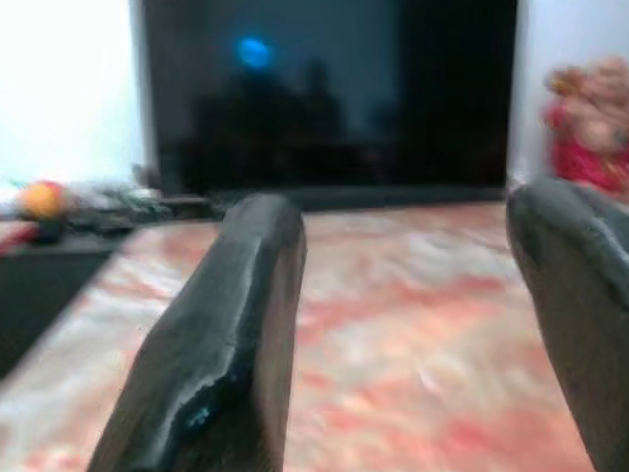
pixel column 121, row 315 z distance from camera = 58 cm
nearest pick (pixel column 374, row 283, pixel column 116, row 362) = pixel column 116, row 362
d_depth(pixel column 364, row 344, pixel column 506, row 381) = 7 cm
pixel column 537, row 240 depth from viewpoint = 9 cm
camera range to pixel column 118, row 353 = 50 cm
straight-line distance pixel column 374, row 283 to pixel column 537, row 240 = 57 cm
